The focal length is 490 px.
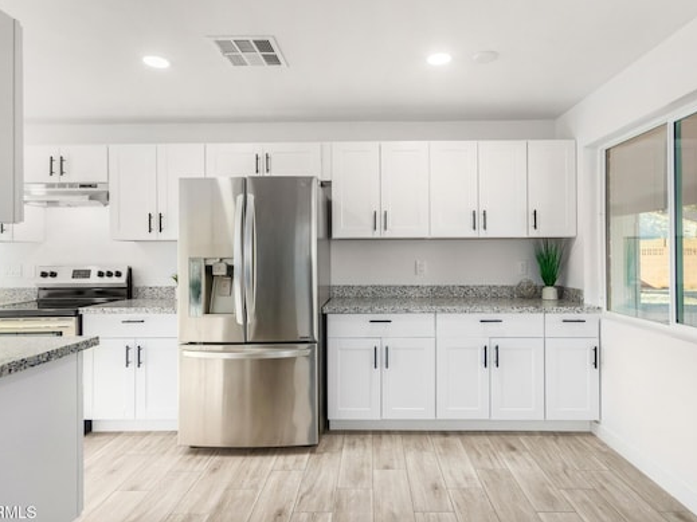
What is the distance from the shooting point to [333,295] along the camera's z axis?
4114 mm

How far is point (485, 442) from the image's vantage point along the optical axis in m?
3.31

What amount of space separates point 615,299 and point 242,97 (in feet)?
9.79

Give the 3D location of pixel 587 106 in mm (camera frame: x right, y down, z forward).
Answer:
(1721, -1111, 3398)

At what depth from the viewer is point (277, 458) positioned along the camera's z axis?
10.3 ft

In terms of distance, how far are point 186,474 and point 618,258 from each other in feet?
10.2

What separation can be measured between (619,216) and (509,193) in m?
0.79

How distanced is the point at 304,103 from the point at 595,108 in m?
2.07

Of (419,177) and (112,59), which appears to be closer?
(112,59)

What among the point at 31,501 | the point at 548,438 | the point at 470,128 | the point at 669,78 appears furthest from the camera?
the point at 470,128

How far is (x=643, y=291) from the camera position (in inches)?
116

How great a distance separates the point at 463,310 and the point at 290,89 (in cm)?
194

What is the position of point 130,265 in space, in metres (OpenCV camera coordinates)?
(-1.85, 0.03, 4.24)

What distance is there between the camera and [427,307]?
3436 mm

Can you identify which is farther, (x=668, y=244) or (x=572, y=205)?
(x=572, y=205)

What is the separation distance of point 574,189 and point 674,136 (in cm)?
105

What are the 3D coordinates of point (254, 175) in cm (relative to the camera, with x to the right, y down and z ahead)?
(-73, -67, 382)

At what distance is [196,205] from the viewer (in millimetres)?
3244

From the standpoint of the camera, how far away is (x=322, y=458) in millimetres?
3110

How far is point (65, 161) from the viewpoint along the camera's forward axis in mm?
3895

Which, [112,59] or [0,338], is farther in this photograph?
[112,59]

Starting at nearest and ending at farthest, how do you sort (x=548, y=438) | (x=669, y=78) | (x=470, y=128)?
(x=669, y=78) → (x=548, y=438) → (x=470, y=128)

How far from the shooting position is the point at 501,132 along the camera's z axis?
4.03 metres
